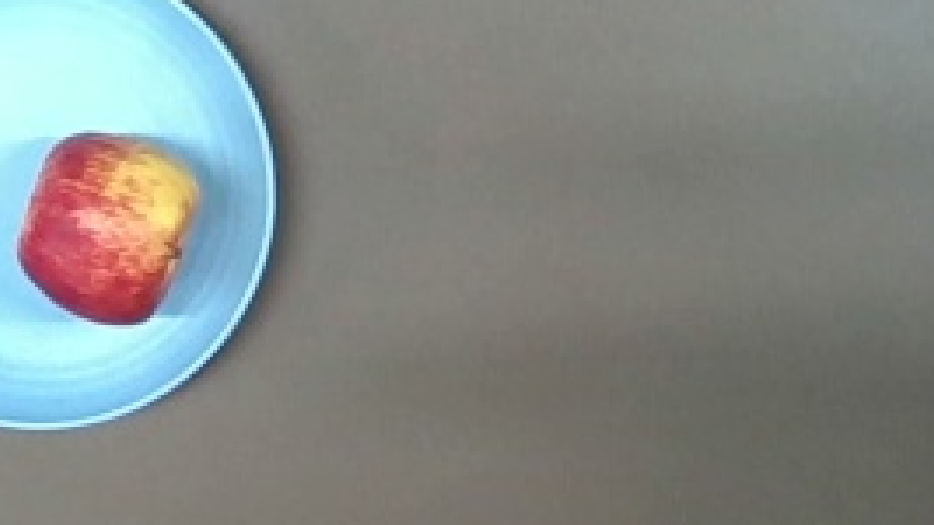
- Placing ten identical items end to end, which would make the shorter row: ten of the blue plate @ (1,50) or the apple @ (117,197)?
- the apple
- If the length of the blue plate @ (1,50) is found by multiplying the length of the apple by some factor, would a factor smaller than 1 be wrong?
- yes
